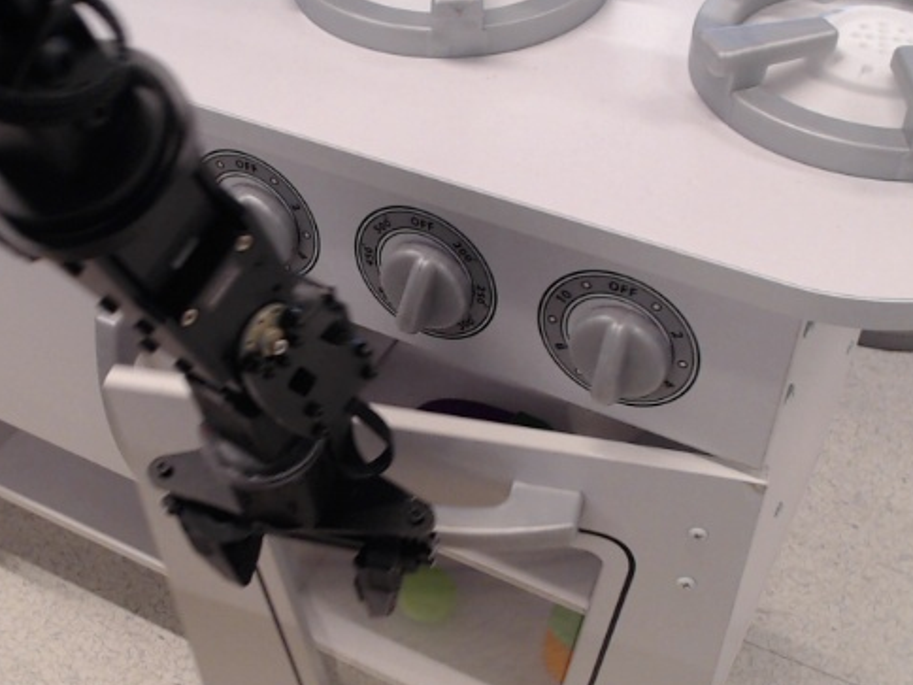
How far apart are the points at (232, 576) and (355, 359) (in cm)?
14.2
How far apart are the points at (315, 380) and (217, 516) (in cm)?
11.0
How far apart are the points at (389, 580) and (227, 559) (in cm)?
6.7
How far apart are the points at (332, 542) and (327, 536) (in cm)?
0.4
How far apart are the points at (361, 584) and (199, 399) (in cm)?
10.5
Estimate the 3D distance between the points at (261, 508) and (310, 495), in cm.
2.1
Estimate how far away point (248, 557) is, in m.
0.449
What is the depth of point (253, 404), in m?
0.323
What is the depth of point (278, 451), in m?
0.345
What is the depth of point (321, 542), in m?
0.412
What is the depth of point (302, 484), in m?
0.364
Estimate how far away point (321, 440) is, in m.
0.354
